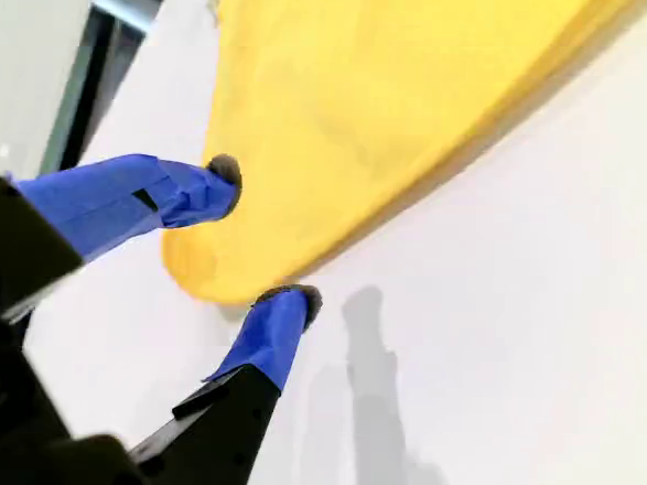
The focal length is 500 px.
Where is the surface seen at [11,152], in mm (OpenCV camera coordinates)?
(-1331, -384, 2175)

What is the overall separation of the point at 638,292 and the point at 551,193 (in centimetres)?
3.9

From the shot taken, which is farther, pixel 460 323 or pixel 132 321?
pixel 132 321

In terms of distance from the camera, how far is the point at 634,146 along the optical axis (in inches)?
5.47

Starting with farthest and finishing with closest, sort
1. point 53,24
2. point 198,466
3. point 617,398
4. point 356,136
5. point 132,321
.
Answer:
point 53,24
point 132,321
point 356,136
point 617,398
point 198,466

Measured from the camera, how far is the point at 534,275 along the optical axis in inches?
5.85

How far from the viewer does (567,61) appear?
0.535 feet

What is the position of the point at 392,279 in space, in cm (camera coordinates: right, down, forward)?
(2.6, 1.4, 18.6)

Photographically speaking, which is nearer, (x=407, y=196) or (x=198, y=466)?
(x=198, y=466)

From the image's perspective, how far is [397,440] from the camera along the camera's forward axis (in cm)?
16.6

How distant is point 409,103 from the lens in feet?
0.684

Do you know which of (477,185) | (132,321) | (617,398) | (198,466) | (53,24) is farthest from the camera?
(53,24)

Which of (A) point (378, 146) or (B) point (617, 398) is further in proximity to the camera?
(A) point (378, 146)

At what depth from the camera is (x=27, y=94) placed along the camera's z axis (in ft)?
7.239

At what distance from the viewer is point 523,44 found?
0.173 metres

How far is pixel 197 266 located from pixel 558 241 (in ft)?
0.704

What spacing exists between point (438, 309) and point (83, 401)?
30.6cm

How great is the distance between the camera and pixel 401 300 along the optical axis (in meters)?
0.180

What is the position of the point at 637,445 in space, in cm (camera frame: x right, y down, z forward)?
(7.7, 5.0, 12.0)

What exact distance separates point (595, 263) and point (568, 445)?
0.050 meters

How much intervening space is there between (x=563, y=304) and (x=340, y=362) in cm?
8.6

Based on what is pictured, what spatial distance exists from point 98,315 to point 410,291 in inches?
11.72

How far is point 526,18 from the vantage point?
0.175 meters
